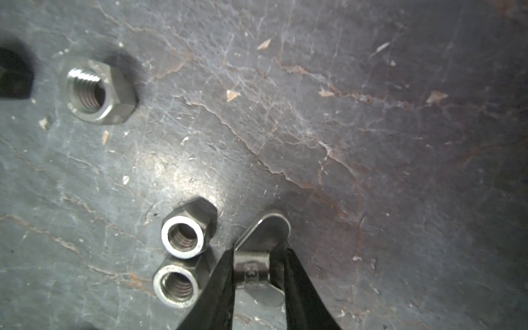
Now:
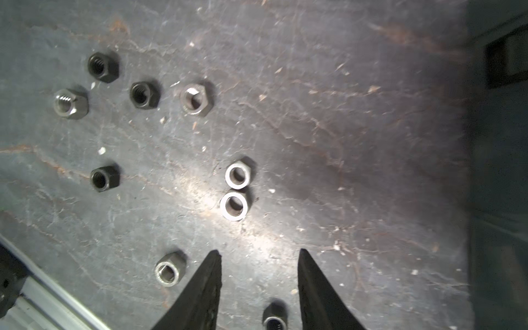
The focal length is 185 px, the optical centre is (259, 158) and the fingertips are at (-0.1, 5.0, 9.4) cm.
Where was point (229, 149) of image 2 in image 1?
[170, 183]
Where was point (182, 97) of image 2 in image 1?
[66, 86]
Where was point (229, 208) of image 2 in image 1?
[168, 290]
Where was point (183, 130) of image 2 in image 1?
[85, 145]
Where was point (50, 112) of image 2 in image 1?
out of view
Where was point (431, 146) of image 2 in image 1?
[511, 204]
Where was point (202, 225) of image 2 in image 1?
[130, 298]
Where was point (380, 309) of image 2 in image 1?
out of view
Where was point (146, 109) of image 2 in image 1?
[10, 100]
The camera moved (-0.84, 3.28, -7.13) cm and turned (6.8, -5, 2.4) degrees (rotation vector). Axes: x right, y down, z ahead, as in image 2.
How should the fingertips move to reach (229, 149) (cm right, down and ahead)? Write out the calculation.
Match in image 1: (170, 183)
Lens distortion: small
Without the rotation = (170, 183) rotated by (-6.8, 5, -2.4) degrees = (189, 208)
Shift in y = 208 − 149 = 59 px
Pixels from centre = 208 − 158 = 50 px
Depth = (focal length × move down − pixels from centre × move ahead) ÷ shift = (185 × 3.28 − 50 × (-7.13)) ÷ 59 = (606.8 − (-356.5)) ÷ 59 = 963.3 ÷ 59 = 16.3 cm
Right of the camera = (x − centre x) × depth ÷ focal length = (229 − 259) × 16.3 ÷ 185 = -2.6 cm
Down from the camera = (y − centre y) × depth ÷ focal length = (149 − 158) × 16.3 ÷ 185 = -0.8 cm
Offset = (right, down, depth) − fingertips = (-2.6, -0.8, 16.3) − (-0.1, 5.0, 9.4) = (-2.5, -5.8, 6.9) cm
Between the fingers? no
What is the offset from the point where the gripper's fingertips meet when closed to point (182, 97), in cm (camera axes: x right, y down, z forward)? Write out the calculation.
Match in image 1: (66, 86)
Lens distortion: small
Without the rotation = (66, 86) rotated by (-6.8, 5, -2.4) degrees = (100, 122)
Shift in x = 100 − 182 = -82 px
Pixels from centre = 100 − 259 = -159 px
Depth = (focal length × move right − pixels from centre × move ahead) ÷ shift = (185 × (-0.84) − (-159) × (-7.13)) ÷ (-82) = (-155.4 − 1133.67) ÷ (-82) = -1289.07 ÷ (-82) = 15.7 cm
Right of the camera ≈ -6.5 cm
Down from the camera ≈ -4.8 cm
Offset = (right, down, depth) − fingertips = (-6.5, -4.8, 15.7) − (-0.1, 5.0, 9.4) = (-6.4, -9.8, 6.3) cm
Between the fingers? no
